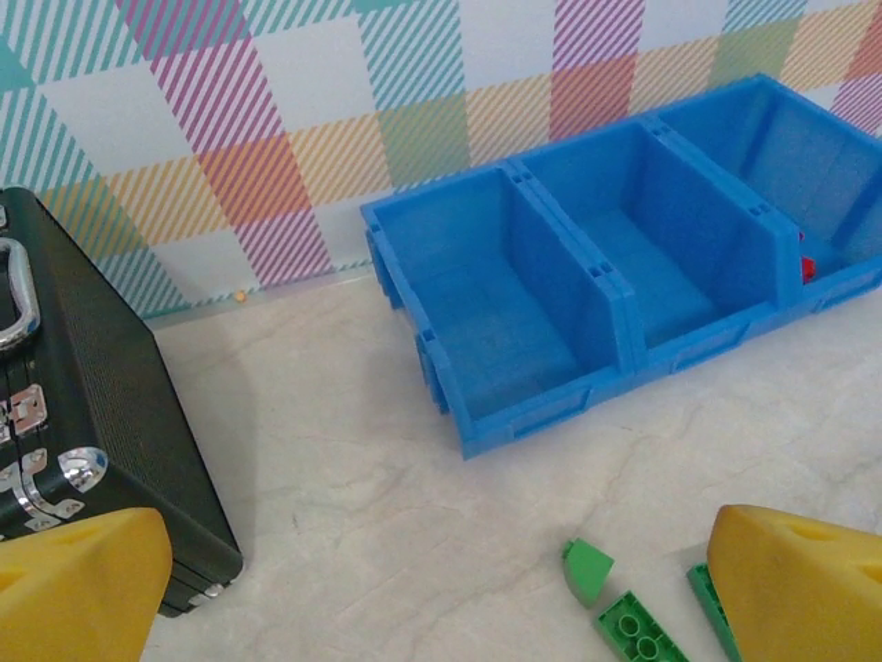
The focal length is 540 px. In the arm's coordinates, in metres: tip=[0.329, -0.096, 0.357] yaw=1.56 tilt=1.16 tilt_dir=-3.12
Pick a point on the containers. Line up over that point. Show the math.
Containers: pixel (503, 345)
Going straight down, the gripper lands: below the picture
Offset right in the picture ≈ 0.040 m
Offset up in the picture ≈ 0.300 m
Picture right, in the arm's axes = (cos(yaw), sin(yaw)) = (cos(1.56), sin(1.56)) = (0.011, 1.000)
Picture up, in the arm's axes = (-sin(yaw), cos(yaw)) = (-1.000, 0.011)
Move = offset right · picture right + offset up · picture up = 0.040 · (0.011, 1.000) + 0.300 · (-1.000, 0.011) = (-0.300, 0.043) m
Goal = tip + move = (0.329, -0.096) + (-0.300, 0.043) = (0.029, -0.053) m
Distance to move = √((-0.300)² + 0.043²) = 0.303 m
Already lined up (within 0.02 m)? 0.303 ≥ 0.02, so no
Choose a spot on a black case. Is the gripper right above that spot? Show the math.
Black case: pixel (83, 414)
Going straight down, the gripper lands: below the picture
Offset right in the picture ≈ -0.194 m
Offset up in the picture ≈ 0.118 m
Picture right, in the arm's axes = (cos(yaw), sin(yaw)) = (cos(1.56), sin(1.56)) = (0.011, 1.000)
Picture up, in the arm's axes = (-sin(yaw), cos(yaw)) = (-1.000, 0.011)
Move = offset right · picture right + offset up · picture up = -0.194 · (0.011, 1.000) + 0.118 · (-1.000, 0.011) = (-0.120, -0.193) m
Goal = tip + move = (0.329, -0.096) + (-0.120, -0.193) = (0.209, -0.289) m
Distance to move = √((-0.120)² + (-0.193)²) = 0.227 m
Lined up (within 0.02 m)? 0.227 ≥ 0.02, so no
